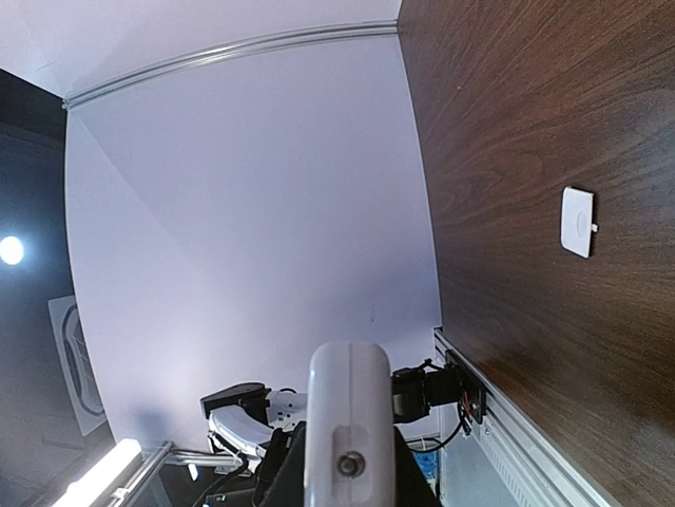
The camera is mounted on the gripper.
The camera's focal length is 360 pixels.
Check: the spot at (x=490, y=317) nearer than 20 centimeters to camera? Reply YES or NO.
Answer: NO
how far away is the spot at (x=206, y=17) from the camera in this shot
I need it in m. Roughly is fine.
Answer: 0.62 meters, roughly.
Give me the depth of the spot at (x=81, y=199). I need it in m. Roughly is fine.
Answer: Its depth is about 0.78 meters.
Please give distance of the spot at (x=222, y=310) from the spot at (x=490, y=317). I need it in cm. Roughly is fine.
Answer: Looks like 58 centimeters.
